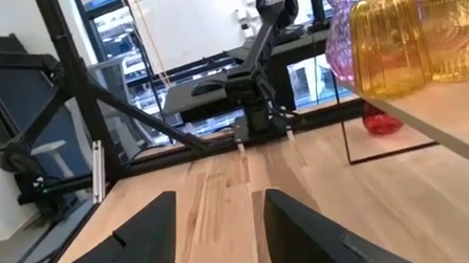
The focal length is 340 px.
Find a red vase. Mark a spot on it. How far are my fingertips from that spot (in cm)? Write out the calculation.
Where the fingertips would meet: pixel (222, 205), depth ≈ 10.9 cm
Red vase: pixel (382, 124), depth ≈ 59.3 cm
Ahead = object depth - fingertip depth = 59.3 - 10.9 = 48.4 cm
Right of the fingertips ≈ 32.7 cm
Down from the fingertips ≈ -5.8 cm
Distance = √(ahead² + right² + down²) = √(48.4² + 32.7² + (-5.8)²) = 58.7 cm
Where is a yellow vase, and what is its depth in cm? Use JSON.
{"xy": [390, 62], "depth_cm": 30.1}
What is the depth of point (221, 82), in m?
1.203
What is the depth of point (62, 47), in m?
0.734
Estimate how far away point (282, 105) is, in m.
1.171
